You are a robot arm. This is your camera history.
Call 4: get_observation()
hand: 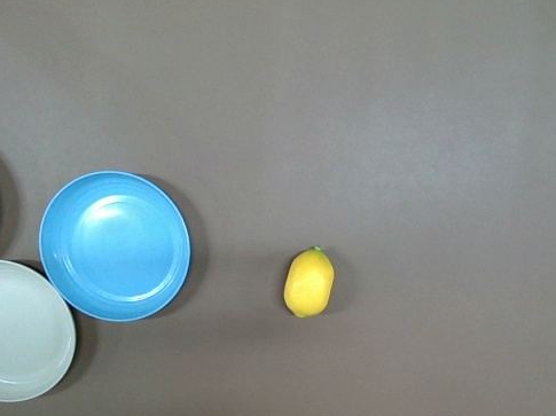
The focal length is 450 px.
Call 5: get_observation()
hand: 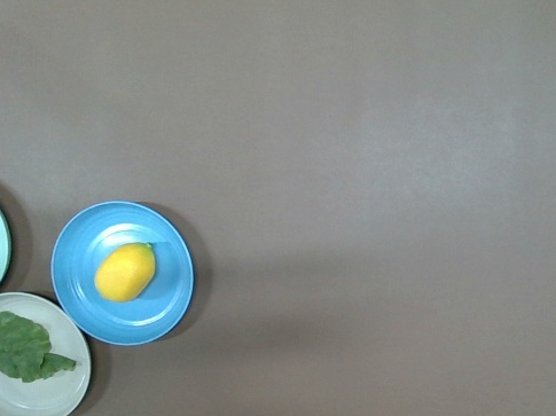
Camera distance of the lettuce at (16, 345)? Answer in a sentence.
The camera's distance to the lettuce at (16, 345) comes out to 24.7 inches.

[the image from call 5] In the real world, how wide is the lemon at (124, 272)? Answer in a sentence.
A grasp on the lemon at (124, 272) requires a jaw opening of about 2.3 inches.

